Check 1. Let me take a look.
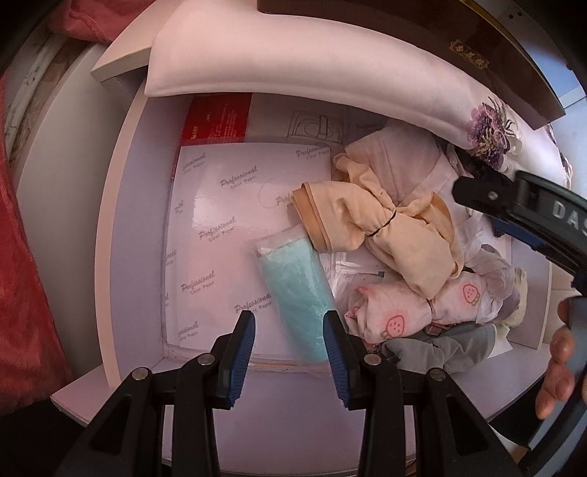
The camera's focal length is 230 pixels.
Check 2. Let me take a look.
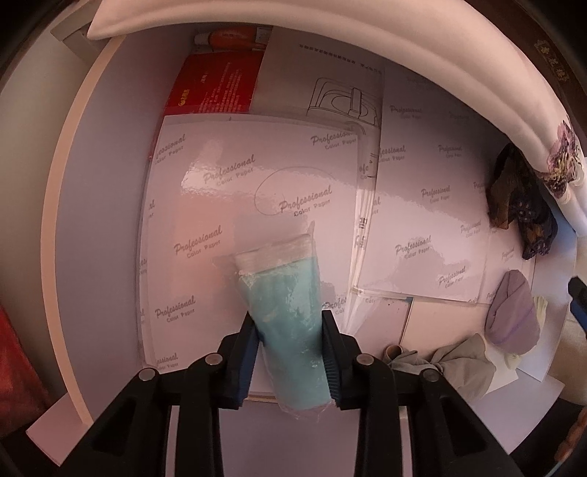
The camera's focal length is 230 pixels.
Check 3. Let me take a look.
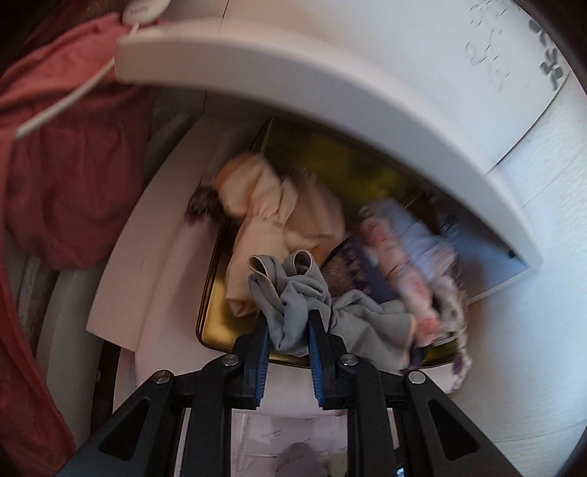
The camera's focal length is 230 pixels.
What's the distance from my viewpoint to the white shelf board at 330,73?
Approx. 0.087 m.
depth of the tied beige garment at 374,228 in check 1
Approx. 0.179 m.
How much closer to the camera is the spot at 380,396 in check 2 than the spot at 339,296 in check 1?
0.169 m.
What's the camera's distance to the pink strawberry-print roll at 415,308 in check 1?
Approx. 0.187 m.
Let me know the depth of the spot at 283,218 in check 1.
Approx. 0.217 m.
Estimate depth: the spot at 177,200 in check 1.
Approx. 0.208 m.
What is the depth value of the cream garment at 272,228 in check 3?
Approx. 0.172 m.
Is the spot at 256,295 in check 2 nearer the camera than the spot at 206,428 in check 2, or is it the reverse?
The spot at 206,428 in check 2.
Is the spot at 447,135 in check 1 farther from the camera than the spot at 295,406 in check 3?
No.
